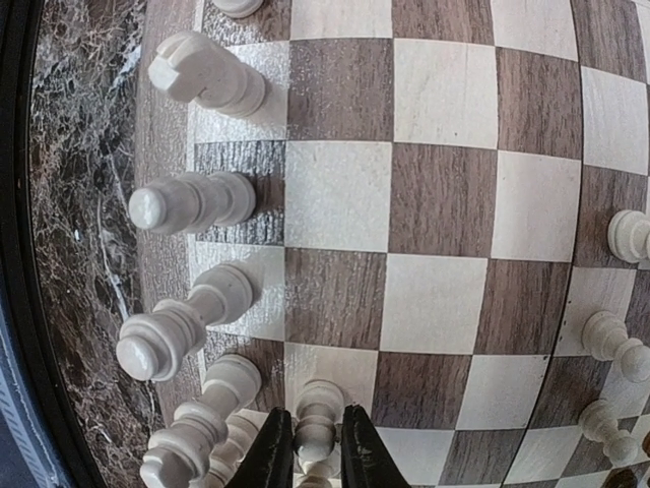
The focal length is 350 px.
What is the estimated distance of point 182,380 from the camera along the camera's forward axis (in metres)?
0.119

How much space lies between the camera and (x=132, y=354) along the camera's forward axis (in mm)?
61

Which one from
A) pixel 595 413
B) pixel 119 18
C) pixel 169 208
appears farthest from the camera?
pixel 119 18

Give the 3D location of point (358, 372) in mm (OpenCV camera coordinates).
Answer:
(13, 40, 105)

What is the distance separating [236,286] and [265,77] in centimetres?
6.1

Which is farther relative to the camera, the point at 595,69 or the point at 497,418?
the point at 497,418

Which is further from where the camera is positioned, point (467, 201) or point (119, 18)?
point (119, 18)

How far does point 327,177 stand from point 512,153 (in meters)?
0.053

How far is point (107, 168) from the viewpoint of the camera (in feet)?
0.445

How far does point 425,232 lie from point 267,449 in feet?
0.225

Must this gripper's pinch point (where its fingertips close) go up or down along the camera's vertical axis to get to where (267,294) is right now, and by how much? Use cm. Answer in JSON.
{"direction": "up", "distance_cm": 3.7}

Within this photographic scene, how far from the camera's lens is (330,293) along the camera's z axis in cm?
10.1

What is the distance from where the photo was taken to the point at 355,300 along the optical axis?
0.100 meters

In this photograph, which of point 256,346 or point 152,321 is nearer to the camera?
point 152,321

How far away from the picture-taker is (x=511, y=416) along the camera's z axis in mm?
98

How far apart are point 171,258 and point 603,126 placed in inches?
5.70

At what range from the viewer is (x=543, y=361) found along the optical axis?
0.303 ft

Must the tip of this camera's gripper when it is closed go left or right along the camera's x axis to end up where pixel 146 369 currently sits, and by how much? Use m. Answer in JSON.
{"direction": "left", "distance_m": 0.034}

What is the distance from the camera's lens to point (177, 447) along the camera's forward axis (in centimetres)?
6.8

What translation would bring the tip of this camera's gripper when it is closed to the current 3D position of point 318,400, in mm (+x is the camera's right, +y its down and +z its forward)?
(0, -5, 6)

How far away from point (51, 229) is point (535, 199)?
21.4cm

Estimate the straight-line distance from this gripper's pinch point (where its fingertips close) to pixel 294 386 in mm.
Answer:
19

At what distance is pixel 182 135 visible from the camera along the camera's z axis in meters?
0.101

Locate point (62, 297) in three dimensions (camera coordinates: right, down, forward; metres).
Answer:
(-0.140, 0.029, 0.156)

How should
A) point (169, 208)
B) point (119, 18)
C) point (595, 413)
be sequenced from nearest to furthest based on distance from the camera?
point (169, 208)
point (595, 413)
point (119, 18)

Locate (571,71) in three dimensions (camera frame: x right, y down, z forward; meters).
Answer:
(0.076, -0.051, 0.075)

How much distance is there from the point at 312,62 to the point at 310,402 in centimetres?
10.0
